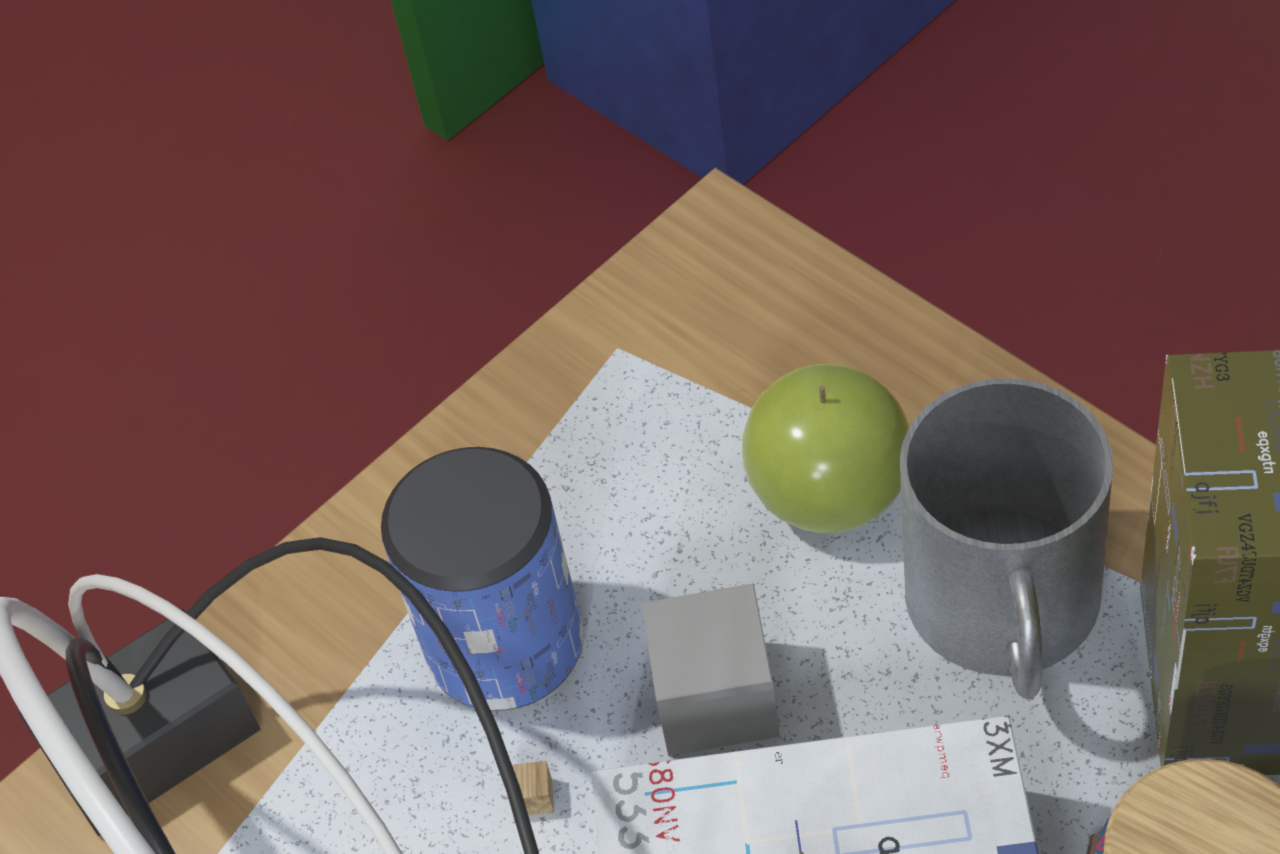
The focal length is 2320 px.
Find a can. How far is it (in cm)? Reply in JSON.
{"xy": [486, 573], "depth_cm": 96.7}
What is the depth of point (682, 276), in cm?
119.6
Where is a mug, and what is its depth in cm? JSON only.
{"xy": [1005, 493], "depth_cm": 107.1}
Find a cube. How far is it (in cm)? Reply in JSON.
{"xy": [710, 669], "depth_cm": 99.6}
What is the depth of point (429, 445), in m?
1.149
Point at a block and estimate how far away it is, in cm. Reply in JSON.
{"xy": [535, 786], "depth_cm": 101.0}
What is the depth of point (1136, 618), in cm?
104.6
